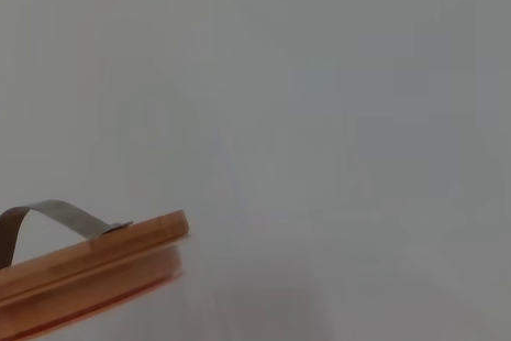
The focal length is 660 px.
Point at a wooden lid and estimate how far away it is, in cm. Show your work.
Pixel: (13, 304)
Edge pixels: (51, 253), (74, 320)
Span in the image = √((74 − 51)² + (320 − 253)²) = 71 px
True span ≈ 3.2 cm
Depth = focal length × true span / span in the image = 660 × 3.2 / 71 = 29.7 cm
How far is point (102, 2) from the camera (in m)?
0.489
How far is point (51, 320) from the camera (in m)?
0.292
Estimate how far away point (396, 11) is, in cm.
40.7
